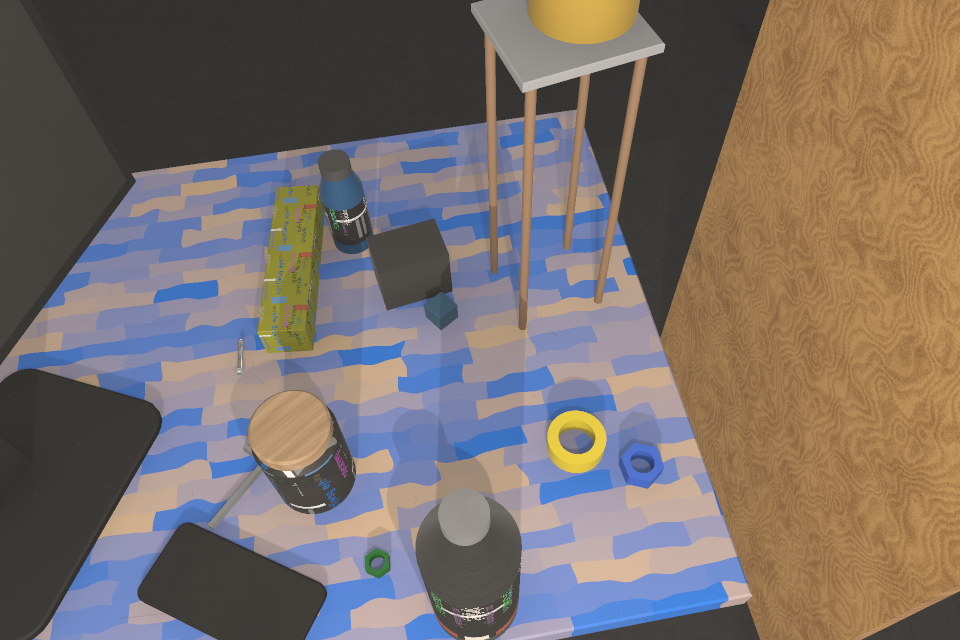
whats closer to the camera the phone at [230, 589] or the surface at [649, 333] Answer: phone at [230, 589]
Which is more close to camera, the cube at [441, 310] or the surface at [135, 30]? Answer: cube at [441, 310]
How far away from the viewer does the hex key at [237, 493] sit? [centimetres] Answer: 65.8
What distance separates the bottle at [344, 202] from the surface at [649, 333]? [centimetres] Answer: 32.3
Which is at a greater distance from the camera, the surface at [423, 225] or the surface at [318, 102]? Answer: surface at [318, 102]
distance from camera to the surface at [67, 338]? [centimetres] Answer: 75.8
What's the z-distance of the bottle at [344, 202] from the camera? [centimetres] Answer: 73.9
